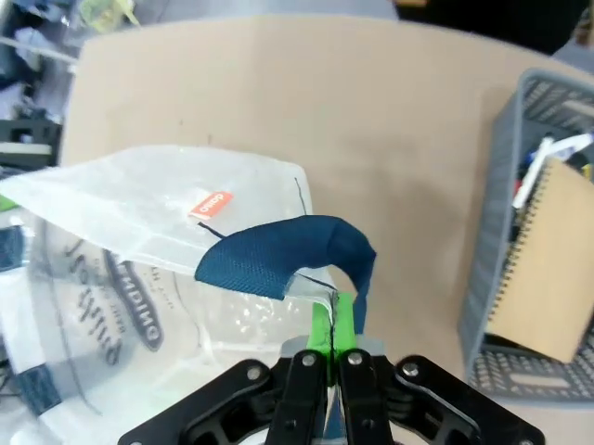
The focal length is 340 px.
Can you see the basket? Answer yes or no.
Yes.
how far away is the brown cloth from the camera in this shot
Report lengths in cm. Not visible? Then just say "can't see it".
can't see it
What depth would a depth sensor at the camera report for the surface at (415, 256)? Report lengths in cm.
Approximately 28.3 cm.
Nearer to camera: the surface at (431, 323), or the notebook? Not visible? Then just say "can't see it".
The notebook.
